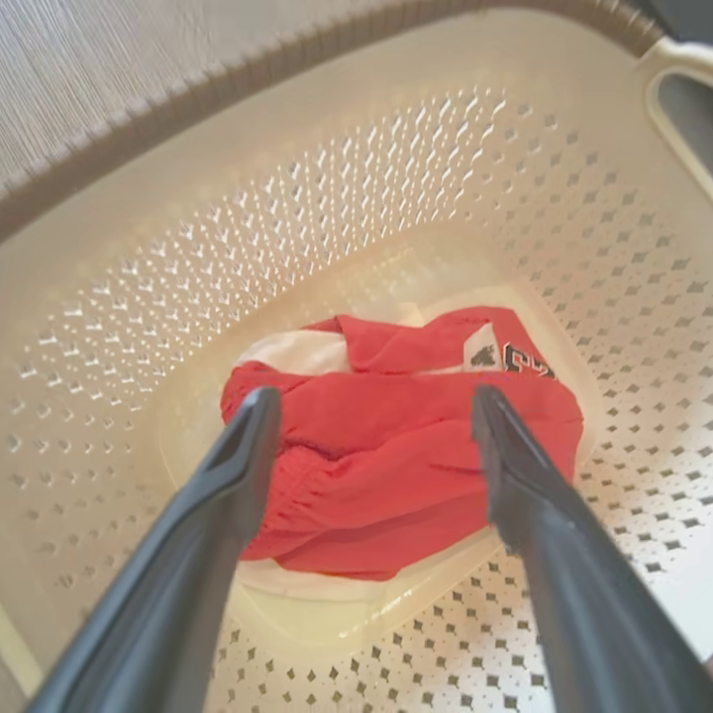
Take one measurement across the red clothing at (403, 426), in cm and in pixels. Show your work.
Physical span ≈ 11.8 cm
Endpoints: (390, 324), (421, 559)
Span in pixels = √((421 − 390)² + (559 − 324)²) = 237 px
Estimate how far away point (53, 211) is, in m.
0.140
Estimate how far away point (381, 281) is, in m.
0.298
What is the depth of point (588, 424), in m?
0.283
